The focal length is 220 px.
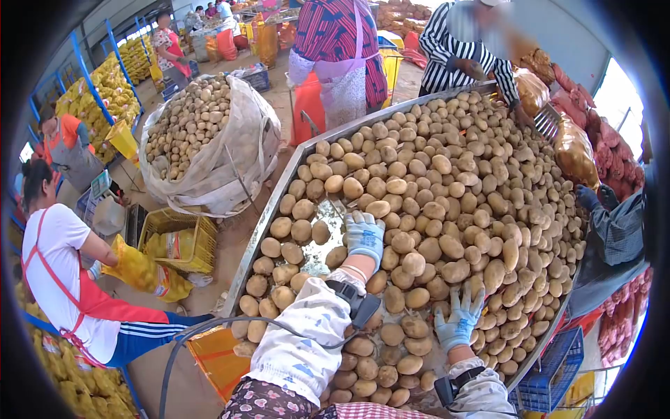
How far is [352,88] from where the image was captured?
0.76 m

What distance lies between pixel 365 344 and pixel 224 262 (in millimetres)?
1166

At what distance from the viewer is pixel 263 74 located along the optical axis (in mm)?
1926

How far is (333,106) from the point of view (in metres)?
0.86

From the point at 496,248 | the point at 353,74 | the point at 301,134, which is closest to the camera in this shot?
the point at 496,248

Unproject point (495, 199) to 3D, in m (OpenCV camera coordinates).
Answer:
(0.487, -0.045, 0.500)

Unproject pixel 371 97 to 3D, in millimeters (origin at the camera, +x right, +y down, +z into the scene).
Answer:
(166, -492, 792)

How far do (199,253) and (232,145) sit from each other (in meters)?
0.65

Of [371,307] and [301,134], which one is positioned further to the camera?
[301,134]

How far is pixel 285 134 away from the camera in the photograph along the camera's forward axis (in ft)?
5.95

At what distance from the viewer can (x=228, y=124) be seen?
3.051 feet

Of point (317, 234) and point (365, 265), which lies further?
point (317, 234)

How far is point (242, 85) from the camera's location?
1.06 metres

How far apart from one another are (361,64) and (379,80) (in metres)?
0.11

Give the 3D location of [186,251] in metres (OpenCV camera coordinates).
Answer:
(-0.878, 0.216, 1.064)

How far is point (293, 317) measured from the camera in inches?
11.48

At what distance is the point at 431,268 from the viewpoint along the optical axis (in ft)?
1.46

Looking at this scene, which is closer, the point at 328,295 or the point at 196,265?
the point at 328,295

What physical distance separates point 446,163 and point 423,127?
210mm

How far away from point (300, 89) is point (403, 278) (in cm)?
103.9

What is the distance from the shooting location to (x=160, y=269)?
89.8 cm

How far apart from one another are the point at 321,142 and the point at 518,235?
24.63 inches

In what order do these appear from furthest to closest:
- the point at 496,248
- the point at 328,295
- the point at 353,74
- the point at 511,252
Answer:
the point at 353,74, the point at 496,248, the point at 511,252, the point at 328,295
